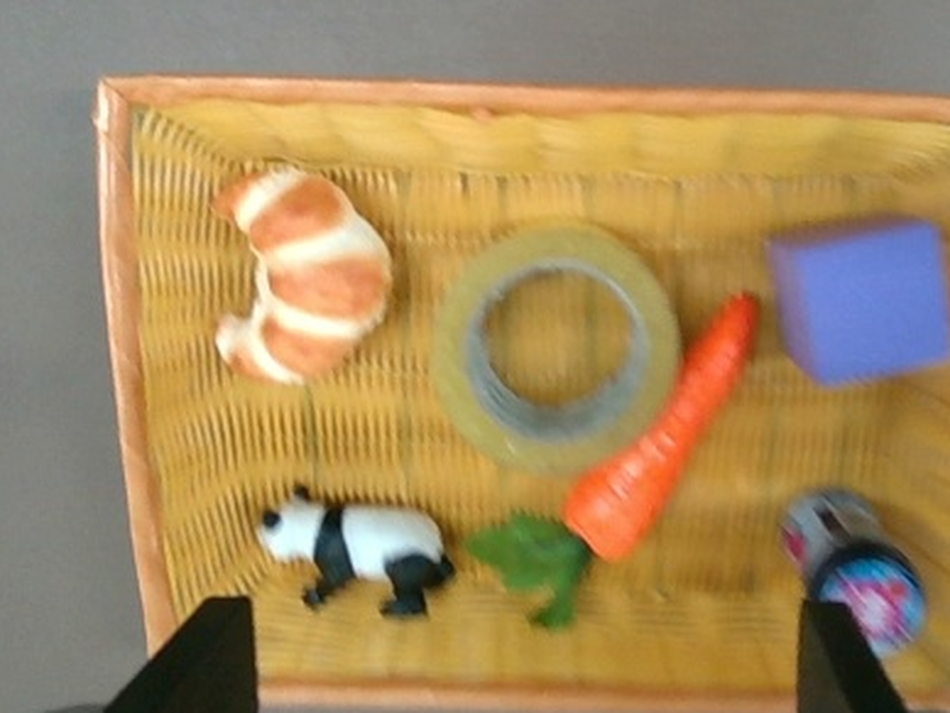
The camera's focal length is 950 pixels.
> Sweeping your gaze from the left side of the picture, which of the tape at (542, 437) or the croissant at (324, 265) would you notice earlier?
the croissant
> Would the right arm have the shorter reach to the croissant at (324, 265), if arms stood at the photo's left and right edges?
no
